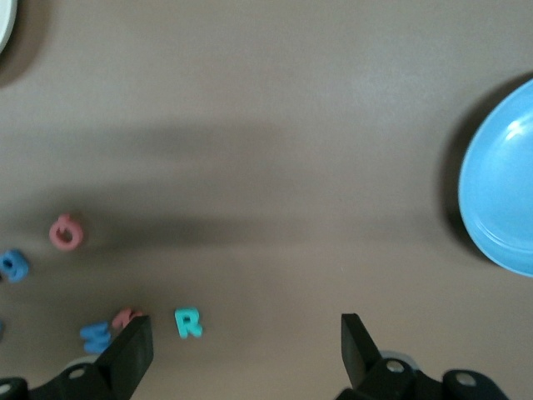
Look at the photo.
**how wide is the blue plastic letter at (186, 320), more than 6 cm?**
no

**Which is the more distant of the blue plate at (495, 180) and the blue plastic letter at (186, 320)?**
the blue plastic letter

